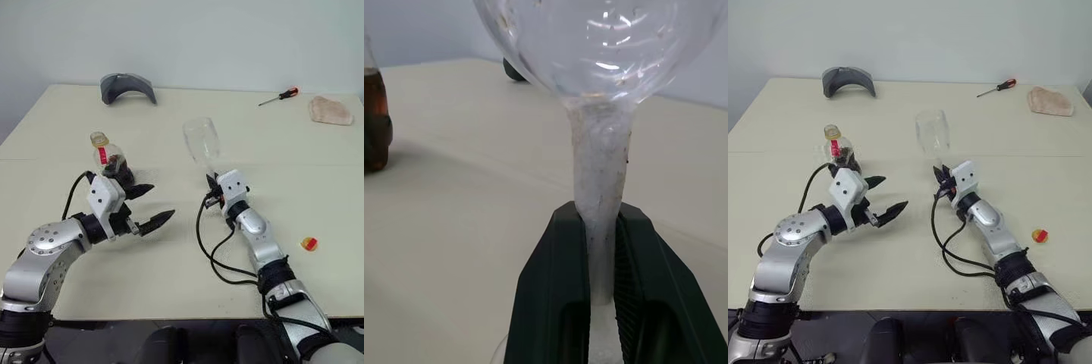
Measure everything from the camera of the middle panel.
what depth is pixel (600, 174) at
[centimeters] I'd estimate 7.4 centimeters.
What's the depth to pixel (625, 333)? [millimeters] It's roughly 67 millimeters from the lens.
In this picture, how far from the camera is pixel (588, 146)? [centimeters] The depth is 7.4 centimeters.
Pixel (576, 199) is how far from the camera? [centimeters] It's 8.0 centimeters away.
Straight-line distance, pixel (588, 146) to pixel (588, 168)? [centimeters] I get 0.5 centimeters.
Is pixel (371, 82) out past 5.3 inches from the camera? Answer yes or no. yes
